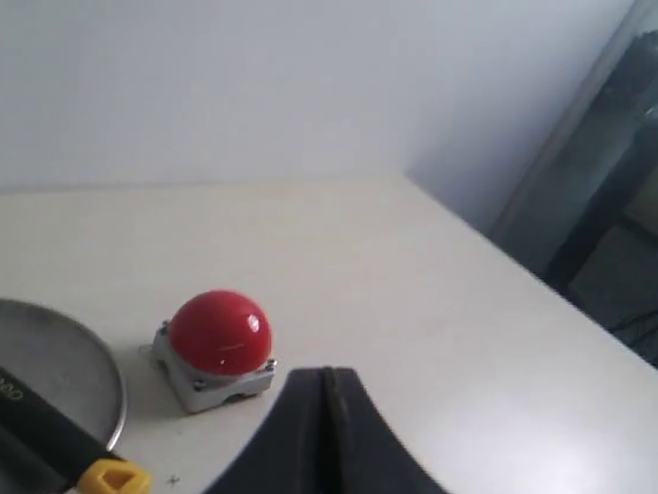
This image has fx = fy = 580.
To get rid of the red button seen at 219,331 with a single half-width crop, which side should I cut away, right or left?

left

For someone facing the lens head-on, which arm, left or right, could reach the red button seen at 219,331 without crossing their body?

right

